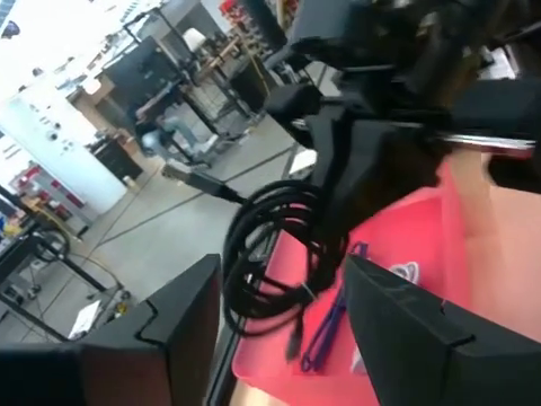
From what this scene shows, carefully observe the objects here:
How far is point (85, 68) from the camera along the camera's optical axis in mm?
4489

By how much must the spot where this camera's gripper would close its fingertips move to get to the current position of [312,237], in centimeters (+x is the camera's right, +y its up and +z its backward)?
(2.0, 0.0, -10.1)

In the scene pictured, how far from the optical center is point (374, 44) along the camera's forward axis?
17.8 cm

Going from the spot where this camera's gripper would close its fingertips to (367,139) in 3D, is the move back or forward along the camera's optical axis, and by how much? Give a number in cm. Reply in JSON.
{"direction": "forward", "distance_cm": 9.1}

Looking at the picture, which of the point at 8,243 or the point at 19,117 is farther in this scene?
the point at 19,117

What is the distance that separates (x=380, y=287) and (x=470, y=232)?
1.038ft

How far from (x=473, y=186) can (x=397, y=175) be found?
0.23 meters

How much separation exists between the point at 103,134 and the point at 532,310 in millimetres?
5275

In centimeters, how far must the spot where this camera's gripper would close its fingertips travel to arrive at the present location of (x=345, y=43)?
11.9

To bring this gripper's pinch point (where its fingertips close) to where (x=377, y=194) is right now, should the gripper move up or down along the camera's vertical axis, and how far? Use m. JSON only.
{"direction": "up", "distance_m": 0.025}

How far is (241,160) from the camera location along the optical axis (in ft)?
11.65

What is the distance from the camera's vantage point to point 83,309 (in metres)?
2.97

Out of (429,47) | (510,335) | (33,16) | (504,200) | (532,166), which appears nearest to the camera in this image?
(510,335)

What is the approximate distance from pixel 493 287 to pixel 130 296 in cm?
304.1

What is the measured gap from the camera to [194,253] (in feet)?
9.19

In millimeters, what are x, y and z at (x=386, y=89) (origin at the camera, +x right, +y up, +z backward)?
(63, 62, -203)

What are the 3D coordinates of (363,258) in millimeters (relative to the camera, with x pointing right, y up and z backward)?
(25, -15, -102)

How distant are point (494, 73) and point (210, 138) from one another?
3922 millimetres

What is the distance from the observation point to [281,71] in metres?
0.90

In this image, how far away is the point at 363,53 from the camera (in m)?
0.18

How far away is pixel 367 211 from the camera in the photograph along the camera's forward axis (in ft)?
0.70

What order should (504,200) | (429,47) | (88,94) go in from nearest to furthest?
(429,47) → (504,200) → (88,94)

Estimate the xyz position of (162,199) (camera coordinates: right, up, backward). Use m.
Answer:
(-1.290, 0.046, -4.293)

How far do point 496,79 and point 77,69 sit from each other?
525.5 centimetres

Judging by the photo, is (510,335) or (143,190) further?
(143,190)

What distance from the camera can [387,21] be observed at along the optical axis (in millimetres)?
177

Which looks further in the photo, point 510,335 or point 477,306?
point 477,306
